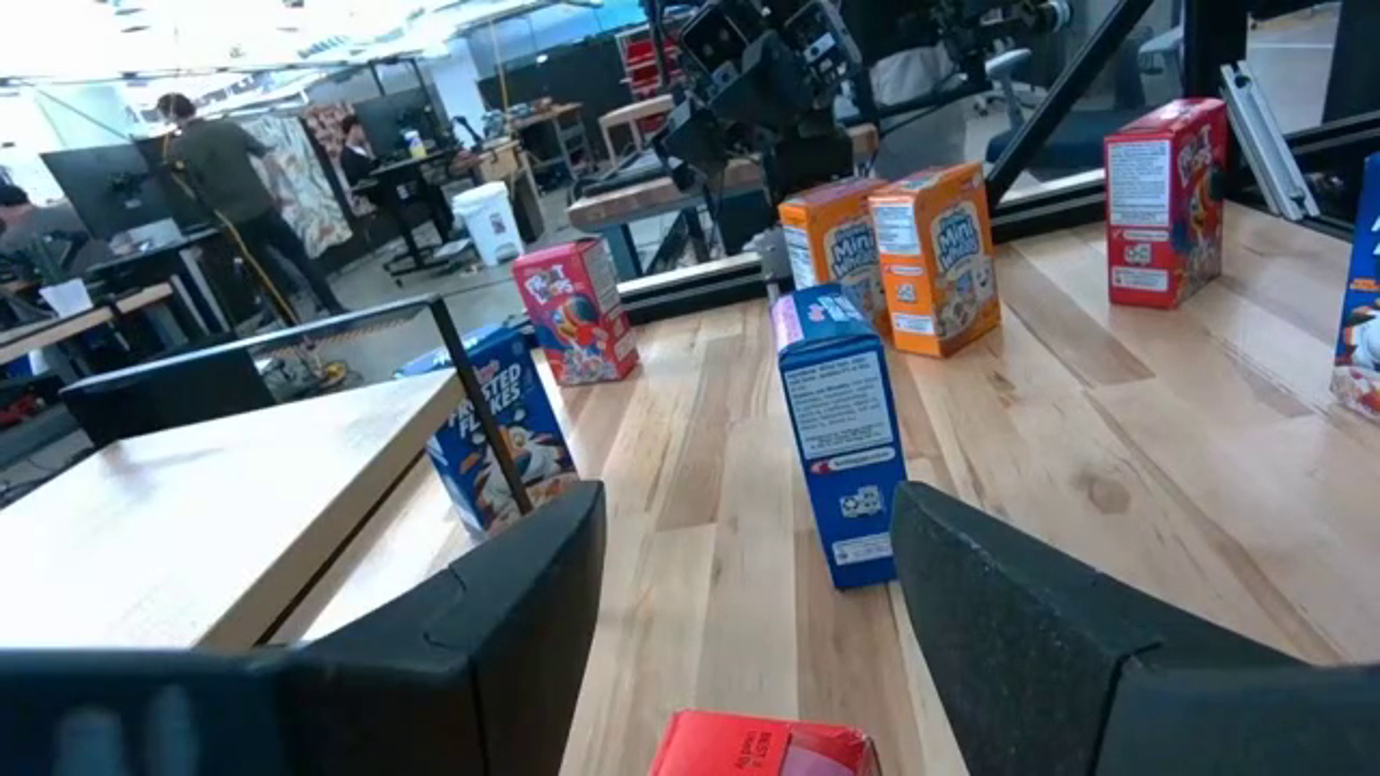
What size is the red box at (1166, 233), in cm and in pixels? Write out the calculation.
Real span ≈ 13.3 cm
Edges: (1166, 106), (1166, 307)
Span in the image = 307 - 106 = 201 px
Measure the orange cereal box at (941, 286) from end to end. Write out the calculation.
Real span ≈ 12.9 cm
Edges: (923, 172), (952, 353)
Span in the image = sqrt((952 - 923)^2 + (353 - 172)^2) = 183 px
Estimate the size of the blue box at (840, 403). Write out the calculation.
Real span ≈ 13.7 cm
Edges: (817, 286), (875, 580)
Span in the image = sqrt((875 - 817)^2 + (580 - 286)^2) = 300 px
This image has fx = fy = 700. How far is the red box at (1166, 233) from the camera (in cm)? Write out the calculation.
Depth = focal length * real span / span in the image = 700 * 13.3 / 201 = 46.3 cm
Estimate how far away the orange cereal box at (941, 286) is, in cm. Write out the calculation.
Depth = focal length * real span / span in the image = 700 * 12.9 / 183 = 49.3 cm
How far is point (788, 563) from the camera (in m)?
0.356
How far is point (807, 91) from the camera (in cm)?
49.3
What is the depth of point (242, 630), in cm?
17.5
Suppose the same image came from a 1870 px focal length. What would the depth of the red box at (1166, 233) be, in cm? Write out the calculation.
Depth = focal length * real span / span in the image = 1870 * 13.3 / 201 = 123.7 cm
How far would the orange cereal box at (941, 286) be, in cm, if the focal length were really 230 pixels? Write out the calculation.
Depth = focal length * real span / span in the image = 230 * 12.9 / 183 = 16.2 cm
